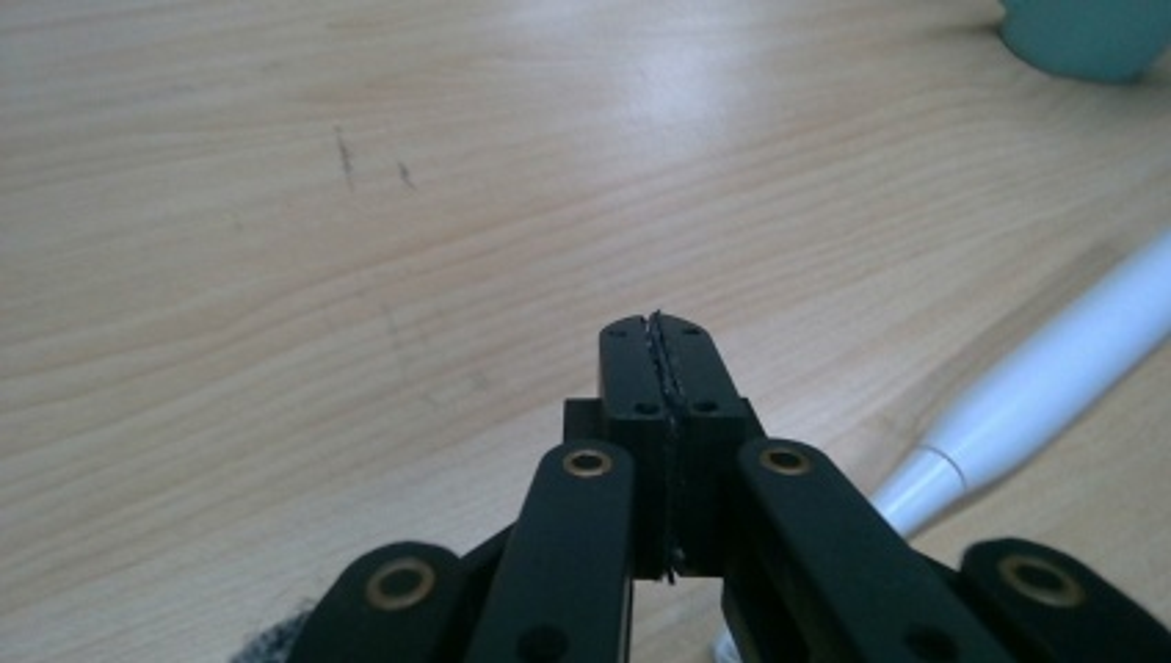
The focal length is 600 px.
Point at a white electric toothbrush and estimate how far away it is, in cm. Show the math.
Pixel: (1048, 385)
Edge pixels: (1012, 357), (1067, 423)
Size in pixels = sqrt((1067 - 1012)**2 + (423 - 357)**2) = 86 px
Physical size ~ 2.4 cm
Depth = focal length * physical size / size in pixels = 600 * 2.4 / 86 = 16.7 cm
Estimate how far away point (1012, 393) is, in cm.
17.2
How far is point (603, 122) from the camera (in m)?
0.262
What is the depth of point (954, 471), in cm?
15.9
